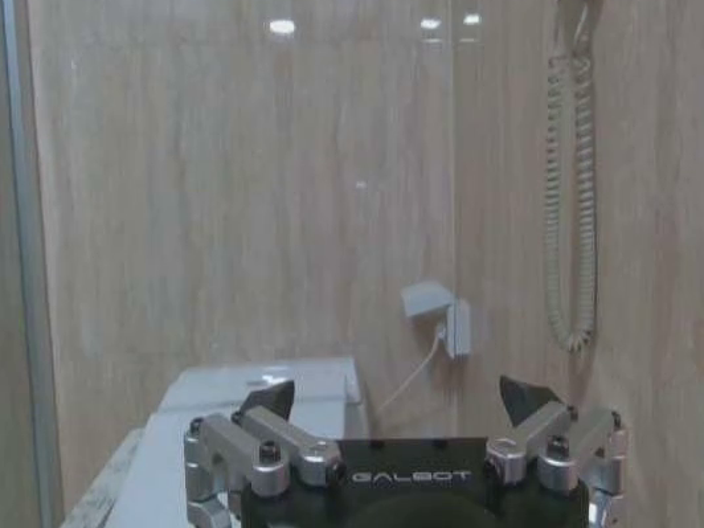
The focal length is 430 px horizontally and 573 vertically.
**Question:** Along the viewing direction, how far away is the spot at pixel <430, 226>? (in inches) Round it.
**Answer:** 39 in

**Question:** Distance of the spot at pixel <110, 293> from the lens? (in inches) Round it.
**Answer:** 39 in

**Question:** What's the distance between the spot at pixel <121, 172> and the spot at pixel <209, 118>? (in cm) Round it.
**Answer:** 21 cm

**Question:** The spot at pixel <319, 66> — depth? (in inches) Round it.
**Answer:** 38 in

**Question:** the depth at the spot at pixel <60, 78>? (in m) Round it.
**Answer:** 0.97 m

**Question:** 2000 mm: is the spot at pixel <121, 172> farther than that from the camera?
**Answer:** no

